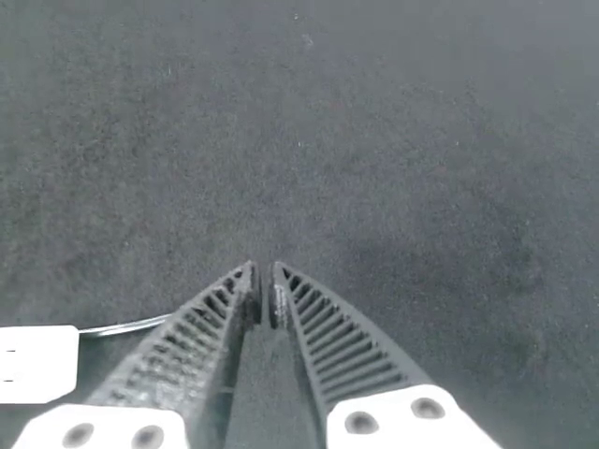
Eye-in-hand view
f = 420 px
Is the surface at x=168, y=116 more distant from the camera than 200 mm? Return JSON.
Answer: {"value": true}
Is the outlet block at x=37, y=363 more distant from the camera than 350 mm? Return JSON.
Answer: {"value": false}
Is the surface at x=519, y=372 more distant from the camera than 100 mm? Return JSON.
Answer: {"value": true}
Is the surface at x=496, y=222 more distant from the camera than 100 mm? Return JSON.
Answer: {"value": true}
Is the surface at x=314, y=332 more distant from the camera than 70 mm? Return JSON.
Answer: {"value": true}
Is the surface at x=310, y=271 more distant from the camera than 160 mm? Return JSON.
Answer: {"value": true}
